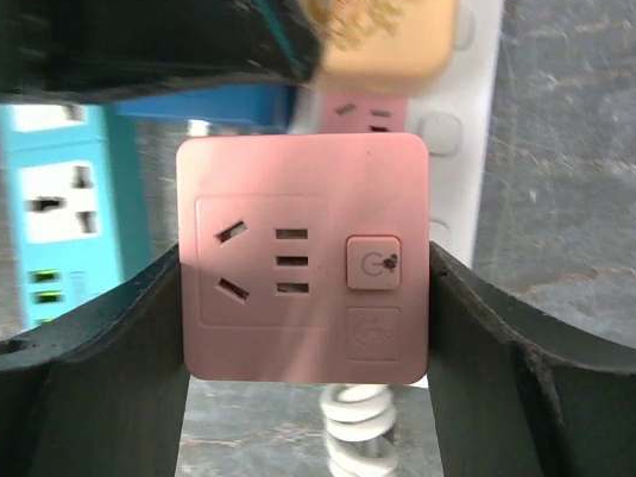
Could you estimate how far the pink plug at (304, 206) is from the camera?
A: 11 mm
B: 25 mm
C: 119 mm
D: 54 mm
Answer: C
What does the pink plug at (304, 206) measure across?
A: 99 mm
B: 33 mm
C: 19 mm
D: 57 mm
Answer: D
